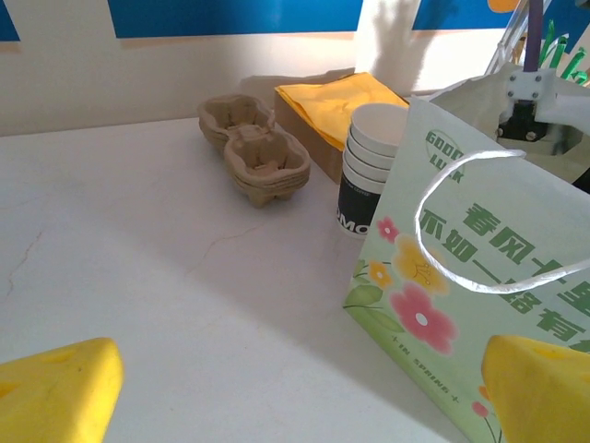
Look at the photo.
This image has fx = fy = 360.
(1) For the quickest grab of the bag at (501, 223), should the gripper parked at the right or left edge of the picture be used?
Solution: right
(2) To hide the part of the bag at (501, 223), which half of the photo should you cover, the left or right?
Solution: right
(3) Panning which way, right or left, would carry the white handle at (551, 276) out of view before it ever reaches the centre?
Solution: left
